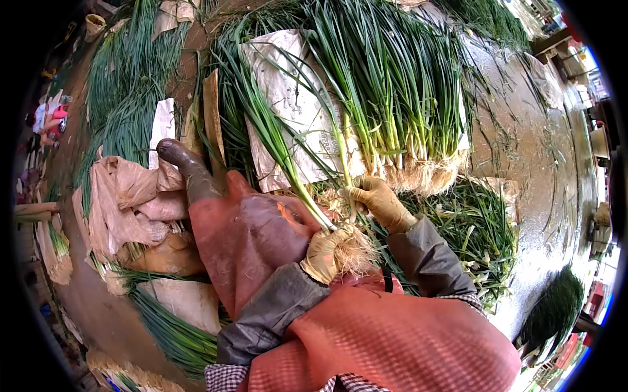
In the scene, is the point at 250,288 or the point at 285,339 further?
the point at 250,288

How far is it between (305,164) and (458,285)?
492 mm

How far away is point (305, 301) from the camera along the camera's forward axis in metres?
0.296

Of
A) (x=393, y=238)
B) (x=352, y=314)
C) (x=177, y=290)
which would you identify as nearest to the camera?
(x=352, y=314)

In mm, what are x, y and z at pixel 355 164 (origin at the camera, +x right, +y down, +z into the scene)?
(102, -93, 567)

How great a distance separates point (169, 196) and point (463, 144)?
1.235m

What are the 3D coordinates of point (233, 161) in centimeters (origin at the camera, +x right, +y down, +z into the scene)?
(-28.2, -11.8, 61.4)

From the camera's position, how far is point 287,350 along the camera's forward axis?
0.744 ft

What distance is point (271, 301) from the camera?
1.001 ft

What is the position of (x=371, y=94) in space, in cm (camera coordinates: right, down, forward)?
(15.7, -31.2, 53.9)

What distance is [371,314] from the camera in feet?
0.777

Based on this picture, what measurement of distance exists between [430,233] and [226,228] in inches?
15.38

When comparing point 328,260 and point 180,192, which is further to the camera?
point 180,192

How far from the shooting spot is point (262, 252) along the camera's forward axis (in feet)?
1.202

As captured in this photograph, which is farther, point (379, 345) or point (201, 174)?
point (201, 174)

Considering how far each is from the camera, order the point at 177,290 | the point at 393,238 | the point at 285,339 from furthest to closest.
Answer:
the point at 177,290 > the point at 393,238 > the point at 285,339

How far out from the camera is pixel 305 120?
55.7cm

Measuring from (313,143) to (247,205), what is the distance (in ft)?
0.946

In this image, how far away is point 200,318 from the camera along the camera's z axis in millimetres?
527

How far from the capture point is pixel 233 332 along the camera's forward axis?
10.66 inches

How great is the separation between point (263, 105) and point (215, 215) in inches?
12.89

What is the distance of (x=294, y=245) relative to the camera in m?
0.378

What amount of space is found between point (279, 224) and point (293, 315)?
16.9 cm
